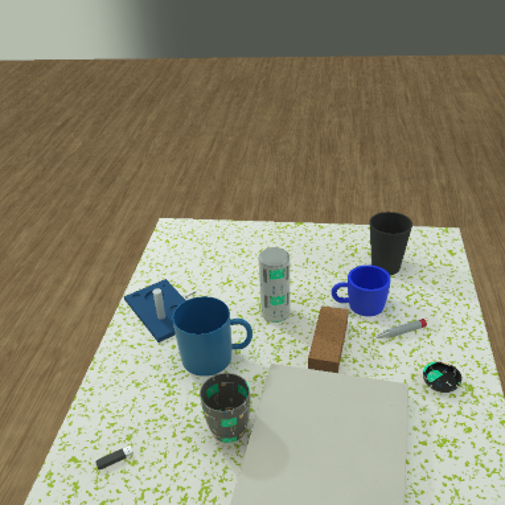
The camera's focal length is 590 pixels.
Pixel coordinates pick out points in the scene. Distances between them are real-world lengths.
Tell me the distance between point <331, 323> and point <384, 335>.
92 mm.

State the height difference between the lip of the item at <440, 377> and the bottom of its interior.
12 mm.

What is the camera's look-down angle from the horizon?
36°.

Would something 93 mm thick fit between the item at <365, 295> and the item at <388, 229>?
No.

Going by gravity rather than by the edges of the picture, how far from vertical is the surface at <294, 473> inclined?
90°.

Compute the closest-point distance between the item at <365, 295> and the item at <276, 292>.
75 mm.

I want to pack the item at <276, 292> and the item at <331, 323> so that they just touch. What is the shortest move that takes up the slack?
56 mm.

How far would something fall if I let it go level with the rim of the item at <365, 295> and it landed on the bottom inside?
59 mm.

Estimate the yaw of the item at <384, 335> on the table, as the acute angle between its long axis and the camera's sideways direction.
21°.

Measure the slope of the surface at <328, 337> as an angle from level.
0°.

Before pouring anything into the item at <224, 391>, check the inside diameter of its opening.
68 mm.

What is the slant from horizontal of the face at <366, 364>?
0°.

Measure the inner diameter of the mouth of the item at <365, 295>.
65 mm.

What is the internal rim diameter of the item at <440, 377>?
51 mm.

